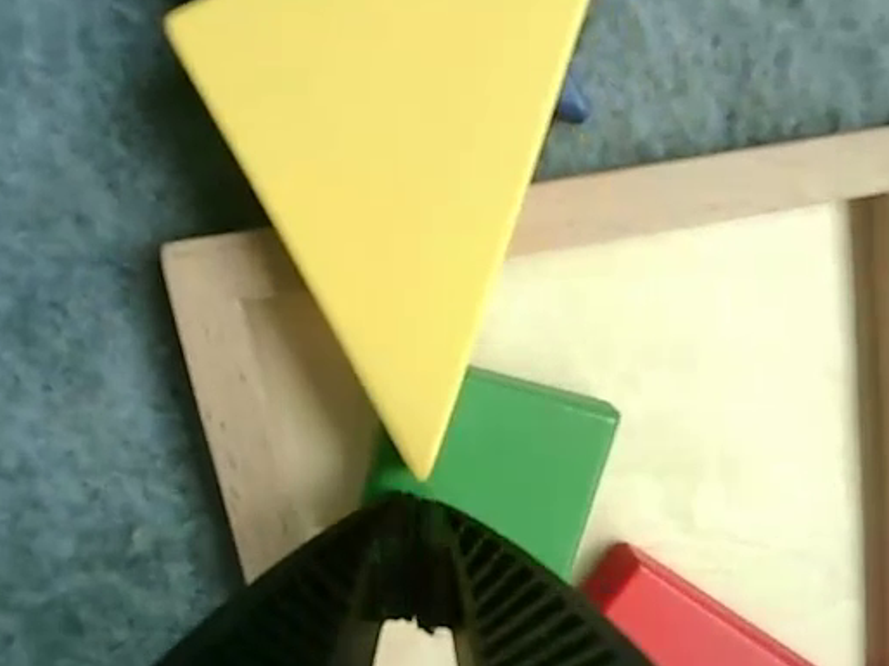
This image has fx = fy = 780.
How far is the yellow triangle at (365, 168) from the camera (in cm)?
10.0
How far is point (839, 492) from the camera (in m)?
0.14
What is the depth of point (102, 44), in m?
0.11
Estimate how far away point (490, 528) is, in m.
0.11
